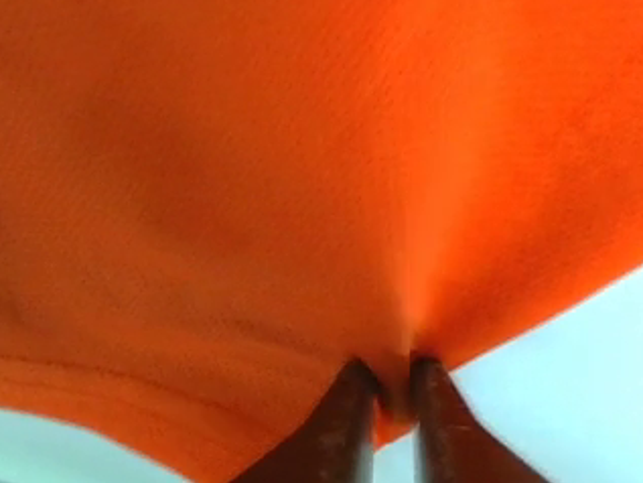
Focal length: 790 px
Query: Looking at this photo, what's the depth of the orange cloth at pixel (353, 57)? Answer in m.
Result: The depth is 0.110 meters.
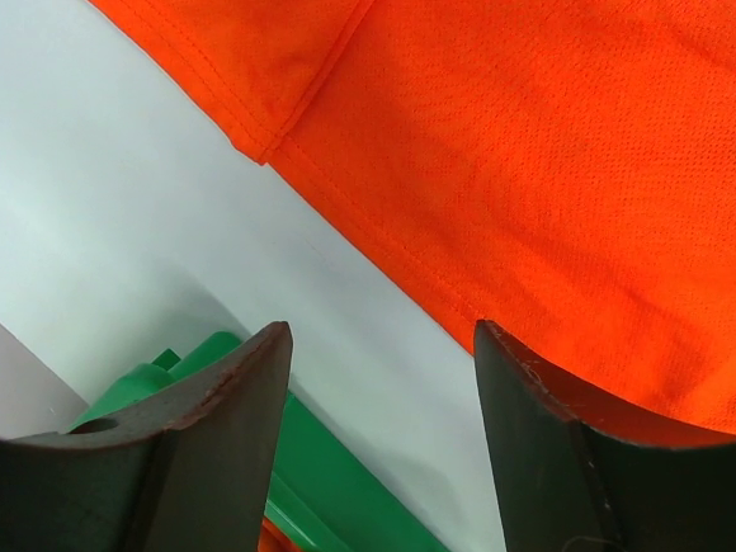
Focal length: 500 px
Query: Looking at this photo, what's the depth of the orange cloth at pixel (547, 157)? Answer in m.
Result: The depth is 0.160 meters.
